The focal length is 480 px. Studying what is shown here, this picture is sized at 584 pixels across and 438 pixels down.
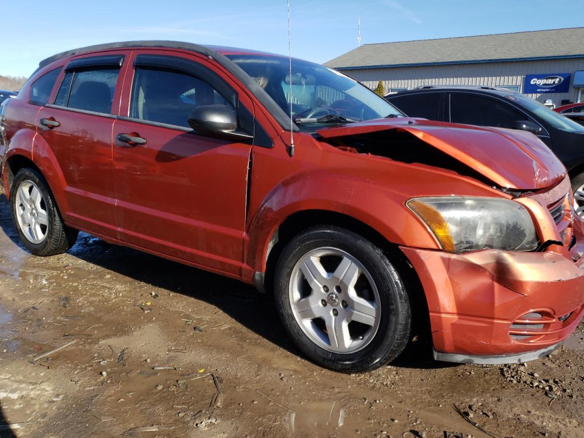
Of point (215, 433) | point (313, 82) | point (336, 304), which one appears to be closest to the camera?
point (215, 433)

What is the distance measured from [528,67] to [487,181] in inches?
1044

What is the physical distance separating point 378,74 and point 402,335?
29080 millimetres

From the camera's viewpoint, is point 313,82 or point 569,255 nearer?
point 569,255

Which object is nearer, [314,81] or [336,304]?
[336,304]

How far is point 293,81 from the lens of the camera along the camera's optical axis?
3.25m

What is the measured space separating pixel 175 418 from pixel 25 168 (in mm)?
3226

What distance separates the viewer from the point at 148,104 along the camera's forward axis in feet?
11.1

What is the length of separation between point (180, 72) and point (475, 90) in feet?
13.6

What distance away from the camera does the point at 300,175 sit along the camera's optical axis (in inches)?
103

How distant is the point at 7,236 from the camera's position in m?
5.46

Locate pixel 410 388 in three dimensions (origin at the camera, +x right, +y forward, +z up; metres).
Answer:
(0.63, 2.51, -0.90)

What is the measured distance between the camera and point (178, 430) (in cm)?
217

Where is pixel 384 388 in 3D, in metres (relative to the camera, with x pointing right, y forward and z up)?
(0.49, 2.50, -0.89)

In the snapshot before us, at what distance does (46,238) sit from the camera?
14.5ft

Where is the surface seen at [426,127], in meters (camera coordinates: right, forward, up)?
(0.74, 2.59, 0.50)

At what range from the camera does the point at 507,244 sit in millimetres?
2233

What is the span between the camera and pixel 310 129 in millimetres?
2844

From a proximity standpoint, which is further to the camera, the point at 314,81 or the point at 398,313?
the point at 314,81

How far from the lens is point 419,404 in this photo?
2.37m

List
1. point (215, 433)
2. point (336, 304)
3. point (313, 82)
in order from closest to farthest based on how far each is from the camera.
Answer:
point (215, 433) → point (336, 304) → point (313, 82)

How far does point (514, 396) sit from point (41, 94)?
14.3 feet

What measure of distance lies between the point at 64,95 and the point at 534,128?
476 cm
